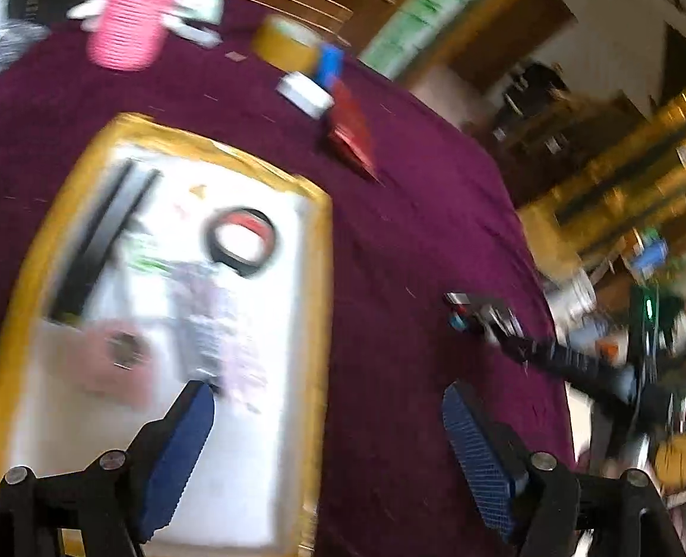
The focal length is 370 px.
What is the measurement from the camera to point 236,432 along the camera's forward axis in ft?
0.71

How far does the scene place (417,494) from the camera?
11.08 inches

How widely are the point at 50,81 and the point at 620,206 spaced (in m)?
2.51

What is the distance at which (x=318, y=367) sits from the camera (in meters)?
0.24

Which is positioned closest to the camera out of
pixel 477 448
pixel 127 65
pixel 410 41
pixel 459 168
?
pixel 477 448

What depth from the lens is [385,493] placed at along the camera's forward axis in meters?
0.27

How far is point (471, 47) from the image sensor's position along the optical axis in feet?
12.40

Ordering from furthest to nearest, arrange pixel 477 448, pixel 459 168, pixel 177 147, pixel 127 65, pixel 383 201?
1. pixel 459 168
2. pixel 383 201
3. pixel 127 65
4. pixel 177 147
5. pixel 477 448

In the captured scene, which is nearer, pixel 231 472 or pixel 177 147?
pixel 231 472

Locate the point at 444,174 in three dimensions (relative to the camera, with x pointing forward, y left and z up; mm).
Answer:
(598, -176, 179)

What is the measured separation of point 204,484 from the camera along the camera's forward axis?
0.614 feet

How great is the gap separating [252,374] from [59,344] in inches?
5.25

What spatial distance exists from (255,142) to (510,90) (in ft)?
10.26

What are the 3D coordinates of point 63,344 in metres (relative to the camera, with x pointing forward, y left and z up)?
(0.171, 0.168, -0.039)

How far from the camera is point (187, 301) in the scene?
23.4 centimetres

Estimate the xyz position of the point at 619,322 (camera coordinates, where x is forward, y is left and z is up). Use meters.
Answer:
(2.859, -2.759, -0.401)

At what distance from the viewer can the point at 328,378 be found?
0.938 ft

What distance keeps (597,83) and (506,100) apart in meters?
2.36

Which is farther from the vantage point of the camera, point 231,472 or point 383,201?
point 383,201

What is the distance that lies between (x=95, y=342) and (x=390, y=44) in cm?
143.8

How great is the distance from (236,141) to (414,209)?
252mm

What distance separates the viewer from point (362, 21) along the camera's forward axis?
99.9 centimetres
